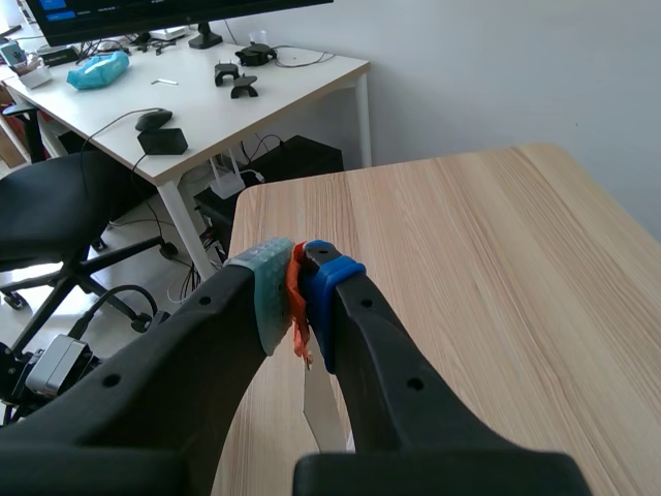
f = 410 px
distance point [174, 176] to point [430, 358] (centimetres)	67.7
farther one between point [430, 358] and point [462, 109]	point [462, 109]
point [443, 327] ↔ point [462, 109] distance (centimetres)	76.9
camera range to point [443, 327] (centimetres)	49.0
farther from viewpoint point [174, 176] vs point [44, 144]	point [44, 144]
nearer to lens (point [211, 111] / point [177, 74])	point [211, 111]
